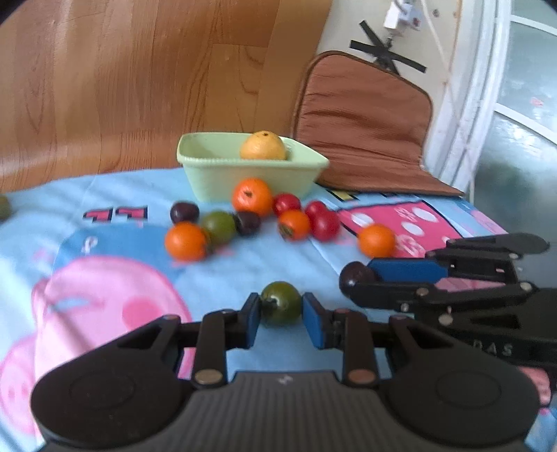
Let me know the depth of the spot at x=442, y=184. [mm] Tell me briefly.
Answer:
About 484 millimetres.
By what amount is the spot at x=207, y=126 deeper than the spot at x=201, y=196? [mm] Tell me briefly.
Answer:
The spot at x=207, y=126 is 121 millimetres farther back.
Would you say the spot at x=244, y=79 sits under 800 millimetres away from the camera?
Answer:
yes
